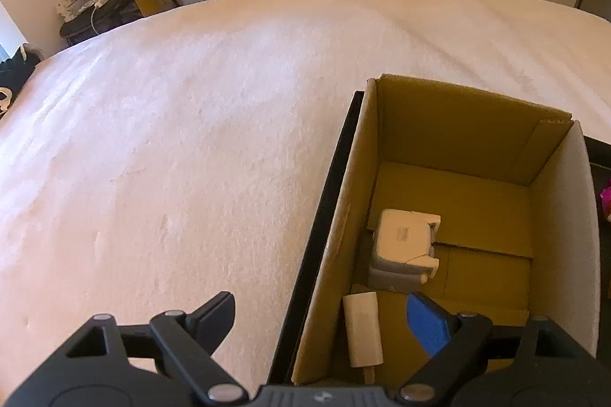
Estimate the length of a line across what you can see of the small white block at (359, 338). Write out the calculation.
Real size: about 2.1 cm
Edge pixels: (346, 340), (380, 336)
Apparent size = sqrt((380 - 346)^2 + (340 - 336)^2) = 34 px
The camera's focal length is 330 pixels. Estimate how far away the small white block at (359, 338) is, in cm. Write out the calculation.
Depth = focal length * real size / apparent size = 330 * 2.1 / 34 = 20.4 cm
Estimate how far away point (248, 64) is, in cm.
41.5
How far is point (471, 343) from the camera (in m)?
0.08
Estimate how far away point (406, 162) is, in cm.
27.8
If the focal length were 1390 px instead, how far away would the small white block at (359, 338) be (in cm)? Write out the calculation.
Depth = focal length * real size / apparent size = 1390 * 2.1 / 34 = 85.9 cm
